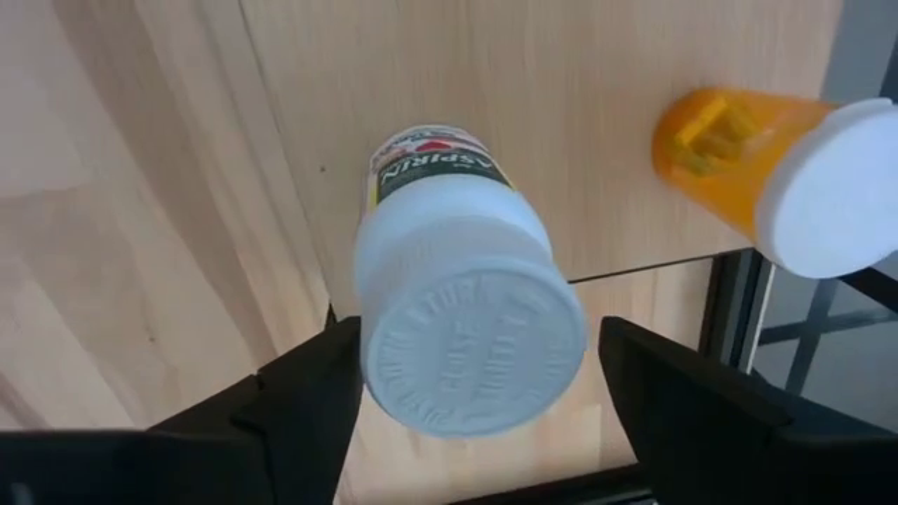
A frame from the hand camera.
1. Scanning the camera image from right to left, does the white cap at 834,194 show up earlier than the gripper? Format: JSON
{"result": "yes"}
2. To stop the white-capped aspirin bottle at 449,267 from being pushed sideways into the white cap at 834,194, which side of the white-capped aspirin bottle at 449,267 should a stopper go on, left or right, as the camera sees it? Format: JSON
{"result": "right"}
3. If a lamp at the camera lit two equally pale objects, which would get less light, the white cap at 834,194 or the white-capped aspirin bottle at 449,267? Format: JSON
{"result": "the white cap"}
